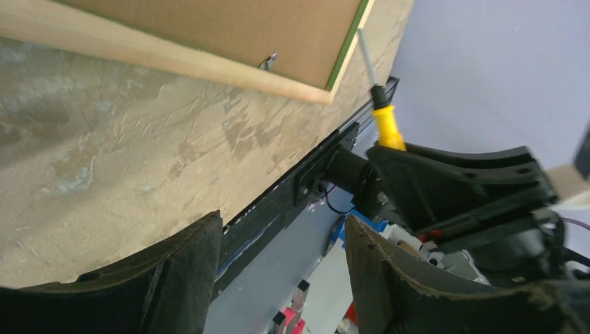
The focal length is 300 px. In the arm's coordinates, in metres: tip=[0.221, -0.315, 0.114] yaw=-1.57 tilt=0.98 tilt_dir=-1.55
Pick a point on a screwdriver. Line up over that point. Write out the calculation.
Screwdriver: pixel (389, 140)
Spot straight below the gripper: (153, 141)
Error right in the picture ≈ 0.135 m
Error up in the picture ≈ -0.042 m
Picture right, in the arm's axes = (cos(yaw), sin(yaw)) = (cos(-1.57), sin(-1.57)) = (0.001, -1.000)
Picture up, in the arm's axes = (-sin(yaw), cos(yaw)) = (1.000, 0.001)
Move = error right × picture right + error up × picture up = 0.135 × (0.001, -1.000) + (-0.042) × (1.000, 0.001) = (-0.042, -0.135) m
Goal = tip + move = (0.221, -0.315) + (-0.042, -0.135) = (0.179, -0.450) m
Length of the move = √((-0.042)² + (-0.135)²) = 0.141 m
Lined up before the move (within 0.02 m)? 0.141 ≥ 0.02, so no
